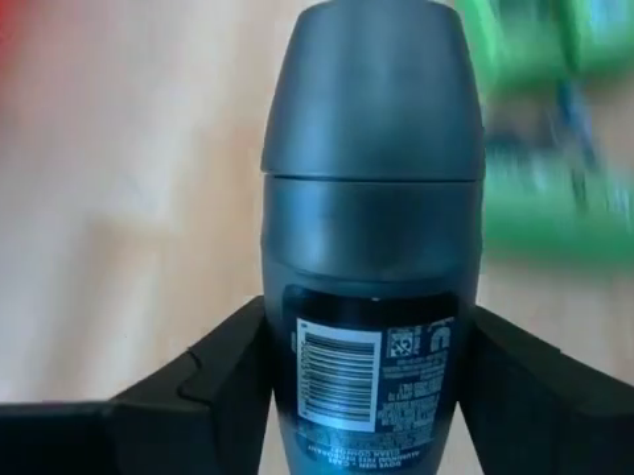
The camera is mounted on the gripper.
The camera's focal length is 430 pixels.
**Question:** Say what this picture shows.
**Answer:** A black gripper holds a dark blue-grey deodorant container with a barcode on its back label, above a blurry light surface with green objects at the right.

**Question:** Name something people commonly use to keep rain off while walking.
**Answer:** An umbrella

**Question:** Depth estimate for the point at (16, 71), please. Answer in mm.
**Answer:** 212

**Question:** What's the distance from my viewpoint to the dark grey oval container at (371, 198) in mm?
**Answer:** 70

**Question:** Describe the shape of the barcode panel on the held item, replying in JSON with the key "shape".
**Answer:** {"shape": "rectangle"}

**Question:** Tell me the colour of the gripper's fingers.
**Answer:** The gripper's fingers are black.

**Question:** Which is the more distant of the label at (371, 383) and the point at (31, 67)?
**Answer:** point at (31, 67)

